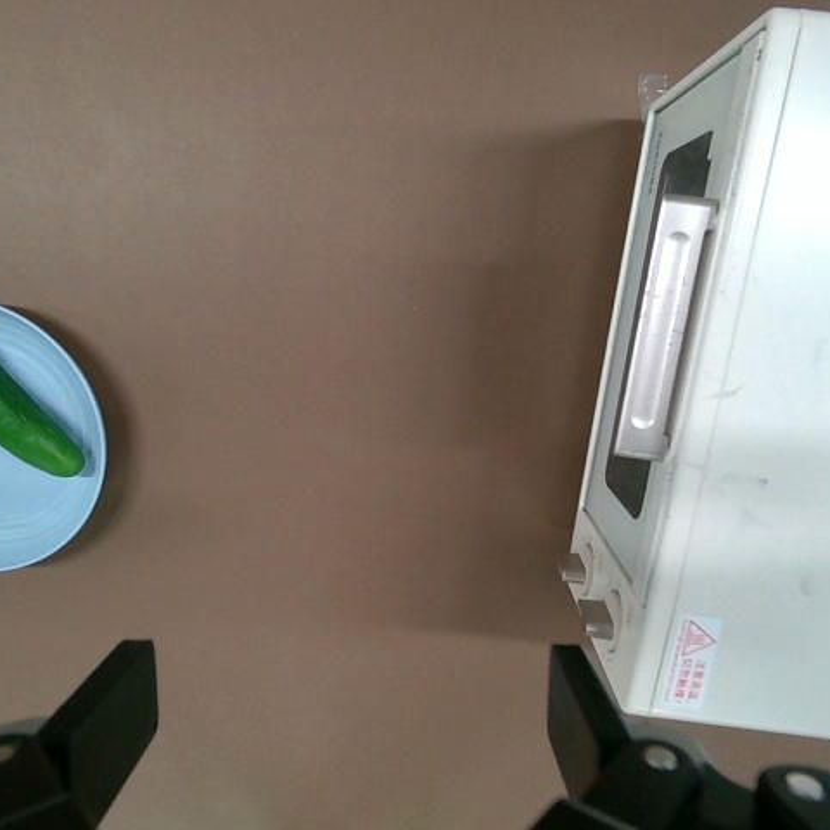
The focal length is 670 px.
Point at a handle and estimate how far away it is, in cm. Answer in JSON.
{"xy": [663, 329], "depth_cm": 33.4}
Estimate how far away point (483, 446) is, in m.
0.546
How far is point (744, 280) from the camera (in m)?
0.311
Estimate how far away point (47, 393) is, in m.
0.535
